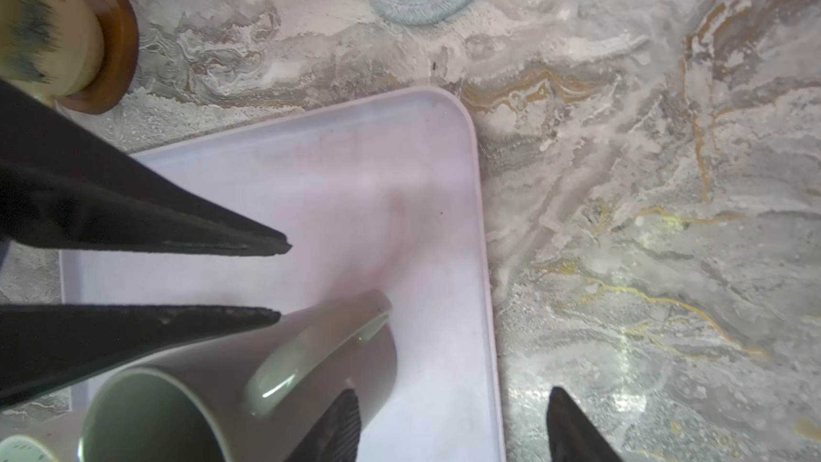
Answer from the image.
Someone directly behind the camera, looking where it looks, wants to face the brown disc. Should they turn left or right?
left
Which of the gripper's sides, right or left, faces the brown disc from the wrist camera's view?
left
